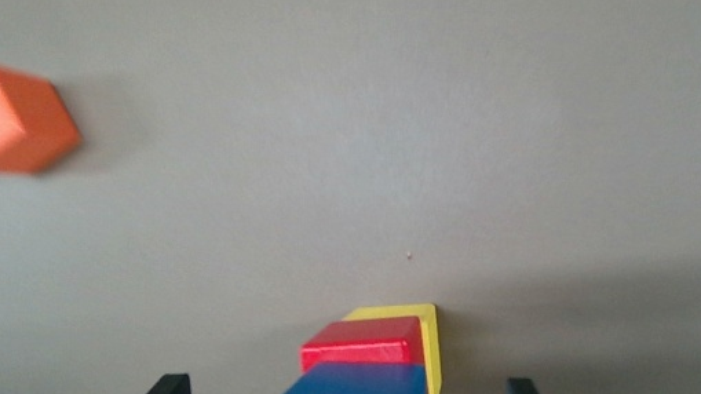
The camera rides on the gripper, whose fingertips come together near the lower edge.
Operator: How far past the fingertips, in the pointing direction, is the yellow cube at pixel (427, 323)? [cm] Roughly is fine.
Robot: 12 centimeters
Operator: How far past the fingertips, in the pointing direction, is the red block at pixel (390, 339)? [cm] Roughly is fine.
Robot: 7 centimeters
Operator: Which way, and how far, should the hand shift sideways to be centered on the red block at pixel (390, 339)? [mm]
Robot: Right 12 millimeters
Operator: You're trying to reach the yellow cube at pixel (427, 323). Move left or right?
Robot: Right
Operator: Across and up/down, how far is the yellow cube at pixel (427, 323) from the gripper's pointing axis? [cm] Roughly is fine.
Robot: Right 3 centimeters; down 2 centimeters
